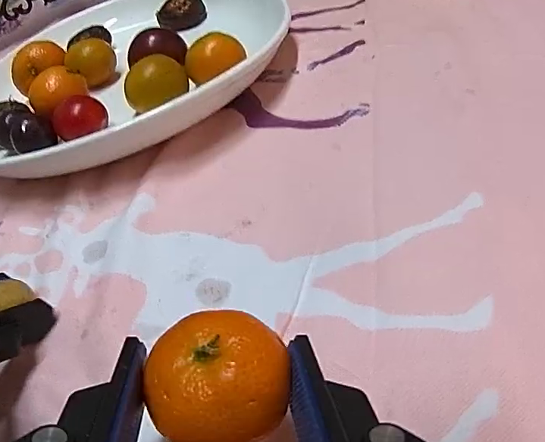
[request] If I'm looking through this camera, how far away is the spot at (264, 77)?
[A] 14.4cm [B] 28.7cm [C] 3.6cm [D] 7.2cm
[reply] B
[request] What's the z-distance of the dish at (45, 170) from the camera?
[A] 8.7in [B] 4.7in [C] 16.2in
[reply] A
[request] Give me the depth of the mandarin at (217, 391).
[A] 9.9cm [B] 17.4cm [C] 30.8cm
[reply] A
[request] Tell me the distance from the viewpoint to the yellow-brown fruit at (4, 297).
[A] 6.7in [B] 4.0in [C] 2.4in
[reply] A
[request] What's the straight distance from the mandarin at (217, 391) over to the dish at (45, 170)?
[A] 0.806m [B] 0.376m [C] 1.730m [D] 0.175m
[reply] D
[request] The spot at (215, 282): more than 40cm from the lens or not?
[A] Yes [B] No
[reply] B
